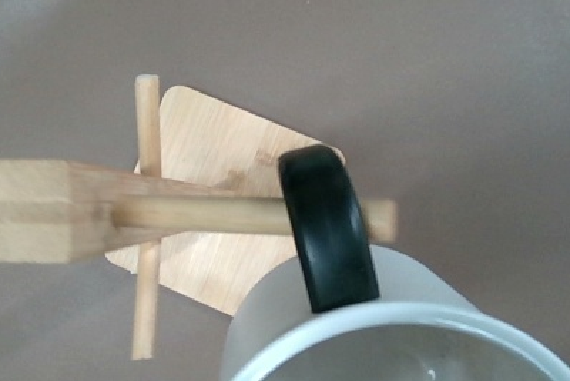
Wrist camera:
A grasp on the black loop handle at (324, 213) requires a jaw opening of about 1.5 centimetres.
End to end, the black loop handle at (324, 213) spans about 3.5 centimetres.
